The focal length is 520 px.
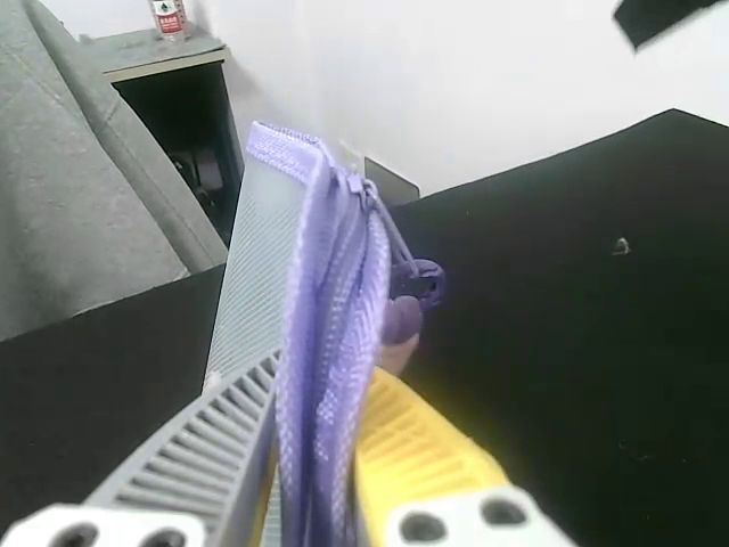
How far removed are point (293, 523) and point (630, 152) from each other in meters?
0.519

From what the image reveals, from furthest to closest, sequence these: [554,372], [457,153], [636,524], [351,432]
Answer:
[457,153] > [554,372] > [636,524] > [351,432]

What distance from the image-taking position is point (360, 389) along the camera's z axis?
0.092m

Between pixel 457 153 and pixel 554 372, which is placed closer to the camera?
pixel 554 372

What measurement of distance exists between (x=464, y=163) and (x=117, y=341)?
85.1cm

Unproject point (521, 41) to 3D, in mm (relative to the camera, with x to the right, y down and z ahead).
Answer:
(271, -361, 837)

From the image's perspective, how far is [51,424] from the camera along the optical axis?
31.7cm

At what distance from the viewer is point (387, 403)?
3.94 inches

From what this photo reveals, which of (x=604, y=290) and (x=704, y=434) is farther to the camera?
(x=604, y=290)

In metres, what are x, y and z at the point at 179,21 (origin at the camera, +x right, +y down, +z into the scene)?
(-0.511, -0.724, 1.537)

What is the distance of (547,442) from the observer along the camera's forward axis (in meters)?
0.274

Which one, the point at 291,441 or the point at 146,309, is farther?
the point at 146,309

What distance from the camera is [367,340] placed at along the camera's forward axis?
0.309 feet

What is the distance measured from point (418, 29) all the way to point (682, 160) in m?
0.682

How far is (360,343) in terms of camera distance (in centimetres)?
9.4

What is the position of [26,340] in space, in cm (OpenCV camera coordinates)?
(-23.7, 5.4, 37.9)

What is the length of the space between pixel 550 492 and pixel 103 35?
5.797 ft

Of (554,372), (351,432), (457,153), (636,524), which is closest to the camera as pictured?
(351,432)

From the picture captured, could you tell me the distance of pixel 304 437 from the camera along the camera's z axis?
9.4 cm

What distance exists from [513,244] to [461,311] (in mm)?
88

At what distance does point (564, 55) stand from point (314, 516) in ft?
2.762

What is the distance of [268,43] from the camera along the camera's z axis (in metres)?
1.412

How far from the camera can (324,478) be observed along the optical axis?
0.299 feet
